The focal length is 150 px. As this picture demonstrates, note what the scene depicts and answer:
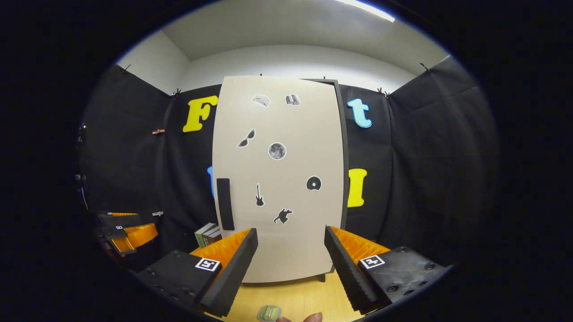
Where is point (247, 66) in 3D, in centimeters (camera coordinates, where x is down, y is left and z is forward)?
(-75.9, 27.1, 73.8)

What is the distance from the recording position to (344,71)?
92.9 centimetres

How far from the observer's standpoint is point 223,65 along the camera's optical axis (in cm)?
68.9

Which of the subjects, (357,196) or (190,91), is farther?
(357,196)

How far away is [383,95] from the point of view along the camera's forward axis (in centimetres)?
93.6

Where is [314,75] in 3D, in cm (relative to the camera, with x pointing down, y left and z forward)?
(-75.1, -20.1, 87.1)

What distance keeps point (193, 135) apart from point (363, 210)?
124.5 centimetres

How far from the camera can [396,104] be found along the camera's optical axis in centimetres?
82.1

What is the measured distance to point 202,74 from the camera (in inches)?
25.51

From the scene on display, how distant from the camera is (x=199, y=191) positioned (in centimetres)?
65.0

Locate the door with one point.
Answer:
(280, 179)

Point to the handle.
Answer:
(225, 204)

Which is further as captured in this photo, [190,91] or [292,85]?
[190,91]

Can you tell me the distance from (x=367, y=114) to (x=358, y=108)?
9.3 centimetres

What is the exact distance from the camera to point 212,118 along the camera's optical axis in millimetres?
676

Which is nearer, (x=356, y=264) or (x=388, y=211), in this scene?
(x=356, y=264)

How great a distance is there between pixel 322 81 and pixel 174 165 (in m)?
0.827

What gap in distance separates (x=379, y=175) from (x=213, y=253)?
1.127 metres

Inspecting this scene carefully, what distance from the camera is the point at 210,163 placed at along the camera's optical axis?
2.211 feet
